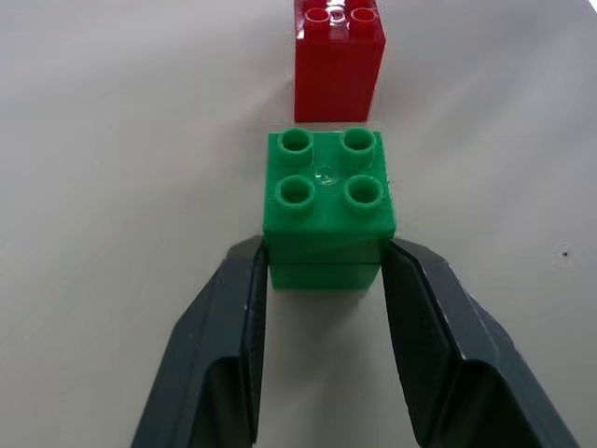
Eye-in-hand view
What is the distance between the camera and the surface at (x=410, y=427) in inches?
3.1
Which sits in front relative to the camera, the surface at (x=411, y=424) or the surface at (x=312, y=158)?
surface at (x=411, y=424)
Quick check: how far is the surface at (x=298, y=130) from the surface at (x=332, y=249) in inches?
1.3
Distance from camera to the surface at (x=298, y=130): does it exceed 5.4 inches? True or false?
false
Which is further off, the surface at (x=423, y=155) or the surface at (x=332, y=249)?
surface at (x=423, y=155)
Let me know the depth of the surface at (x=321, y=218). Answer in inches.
3.4
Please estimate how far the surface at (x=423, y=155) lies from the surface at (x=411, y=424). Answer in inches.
3.7
